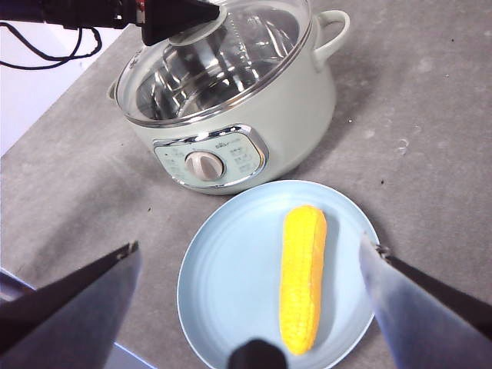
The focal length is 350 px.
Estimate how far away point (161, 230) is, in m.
0.441
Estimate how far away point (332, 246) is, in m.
0.339
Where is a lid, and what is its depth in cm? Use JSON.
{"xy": [222, 53], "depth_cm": 49.0}
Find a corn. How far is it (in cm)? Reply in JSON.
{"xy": [301, 277], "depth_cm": 29.6}
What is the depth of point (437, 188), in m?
0.340
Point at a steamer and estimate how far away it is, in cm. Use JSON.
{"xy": [300, 100], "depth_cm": 35.1}
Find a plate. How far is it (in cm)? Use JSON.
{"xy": [222, 268], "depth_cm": 36.9}
